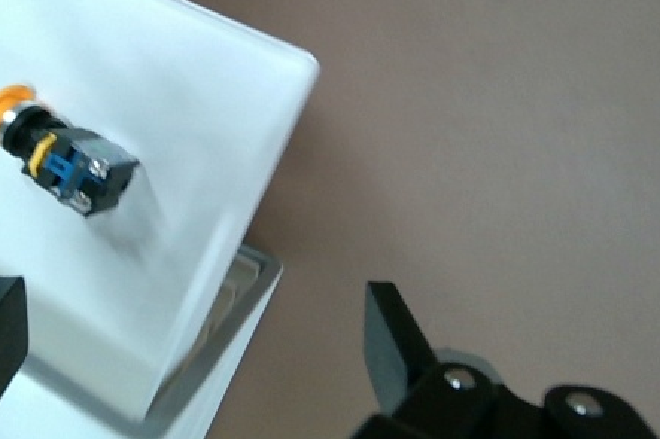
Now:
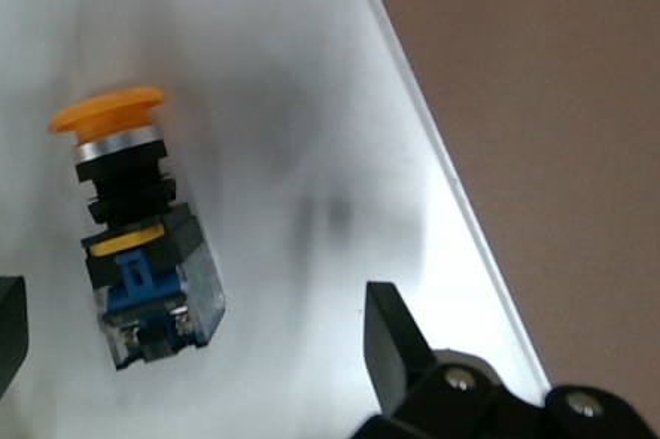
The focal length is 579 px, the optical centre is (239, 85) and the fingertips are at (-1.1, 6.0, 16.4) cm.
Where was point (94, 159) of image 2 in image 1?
[4, 135]
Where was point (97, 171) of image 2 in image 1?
[8, 138]
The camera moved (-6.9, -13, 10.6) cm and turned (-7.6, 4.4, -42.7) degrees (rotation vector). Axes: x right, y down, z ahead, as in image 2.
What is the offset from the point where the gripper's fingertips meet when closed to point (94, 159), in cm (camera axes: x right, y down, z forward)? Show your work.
Match in image 1: (4, 135)
Lens distortion: small
Corrected for the turn = (4, 135) rotated by (7.6, -4.4, 42.7) degrees = (8, -133)
Disparity in y = -133 - 159 = -292 px
Pixels from centre = -133 - 85 = -218 px
Depth = (focal length * move down - pixels from centre * move ahead) / disparity = (579 * (-13) - (-218) * 10.6) / (-292) = (-7527 - (-2310.8)) / (-292) = -5216.2 / (-292) = 17.9 cm
Right of the camera = (x - centre x) * depth / focal length = (94 - 239) * 17.9 / 579 = -4.5 cm
Down from the camera = (y - centre y) * depth / focal length = (159 - 85) * 17.9 / 579 = 2.3 cm
Offset = (right, down, depth) - fingertips = (-4.5, 2.3, 17.9) - (-1.1, 6.0, 16.4) = (-3.4, -3.7, 1.5) cm
Between the fingers? no
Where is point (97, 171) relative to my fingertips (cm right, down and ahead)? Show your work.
Match in image 1: (8, 138)
Lens distortion: small
Corrected for the turn = (8, 138) rotated by (7.6, -4.4, 42.7) degrees = (9, -127)
Disparity in y = -127 - 171 = -298 px
Pixels from centre = -127 - 85 = -212 px
Depth = (focal length * move down - pixels from centre * move ahead) / disparity = (579 * (-13) - (-212) * 10.6) / (-298) = (-7527 - (-2247.2)) / (-298) = -5279.8 / (-298) = 17.7 cm
Right of the camera = (x - centre x) * depth / focal length = (97 - 239) * 17.7 / 579 = -4.3 cm
Down from the camera = (y - centre y) * depth / focal length = (171 - 85) * 17.7 / 579 = 2.6 cm
Offset = (right, down, depth) - fingertips = (-4.3, 2.6, 17.7) - (-1.1, 6.0, 16.4) = (-3.2, -3.4, 1.3) cm
Between the fingers? no
